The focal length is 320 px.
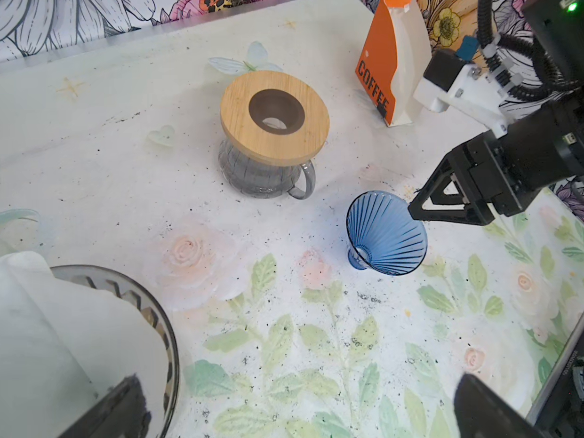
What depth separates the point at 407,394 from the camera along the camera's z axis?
35.4 centimetres

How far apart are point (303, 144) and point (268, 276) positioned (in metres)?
0.15

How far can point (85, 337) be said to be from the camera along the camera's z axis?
0.563ft

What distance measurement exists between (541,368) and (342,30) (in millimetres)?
613

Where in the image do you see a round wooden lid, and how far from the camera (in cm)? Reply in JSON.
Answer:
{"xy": [275, 114], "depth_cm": 36.7}

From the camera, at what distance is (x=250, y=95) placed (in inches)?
13.61

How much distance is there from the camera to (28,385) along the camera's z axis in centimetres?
17.6

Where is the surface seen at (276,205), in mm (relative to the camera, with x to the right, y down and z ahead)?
(-20, -17, 420)

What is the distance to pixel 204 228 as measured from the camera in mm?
386

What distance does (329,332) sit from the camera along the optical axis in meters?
0.36

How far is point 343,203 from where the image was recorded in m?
0.44

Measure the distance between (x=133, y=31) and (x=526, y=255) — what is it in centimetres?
70.1

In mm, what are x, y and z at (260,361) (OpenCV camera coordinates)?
(-32, 139, 337)

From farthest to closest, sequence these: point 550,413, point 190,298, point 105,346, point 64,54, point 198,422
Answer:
point 64,54 > point 550,413 > point 190,298 > point 198,422 > point 105,346

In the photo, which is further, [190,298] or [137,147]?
[137,147]

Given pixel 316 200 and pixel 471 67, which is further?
pixel 316 200

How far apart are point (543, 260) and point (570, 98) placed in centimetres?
34.5

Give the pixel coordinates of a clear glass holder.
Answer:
[154,314]

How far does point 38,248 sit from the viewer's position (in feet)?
1.11
